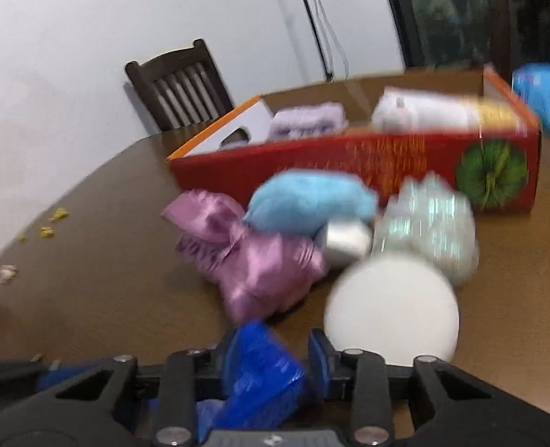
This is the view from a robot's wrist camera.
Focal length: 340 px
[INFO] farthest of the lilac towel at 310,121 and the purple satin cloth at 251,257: lilac towel
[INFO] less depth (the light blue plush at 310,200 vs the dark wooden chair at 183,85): light blue plush
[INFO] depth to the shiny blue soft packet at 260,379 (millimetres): 122
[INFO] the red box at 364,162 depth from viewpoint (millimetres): 242
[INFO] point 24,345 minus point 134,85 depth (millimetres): -595
